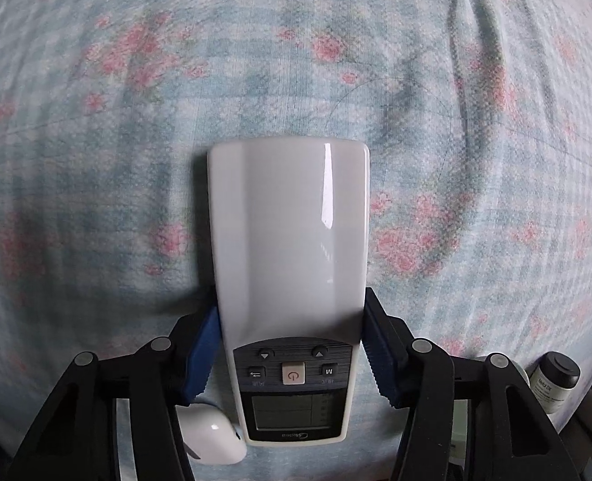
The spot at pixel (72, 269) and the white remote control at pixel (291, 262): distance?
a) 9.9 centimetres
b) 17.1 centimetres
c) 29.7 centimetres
a) 9.9 centimetres
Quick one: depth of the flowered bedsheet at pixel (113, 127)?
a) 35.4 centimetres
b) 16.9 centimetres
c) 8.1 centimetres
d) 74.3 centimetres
c) 8.1 centimetres
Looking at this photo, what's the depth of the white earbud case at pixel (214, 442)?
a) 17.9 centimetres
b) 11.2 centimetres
b) 11.2 centimetres
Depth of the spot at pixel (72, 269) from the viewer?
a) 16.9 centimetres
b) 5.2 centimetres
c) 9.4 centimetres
c) 9.4 centimetres
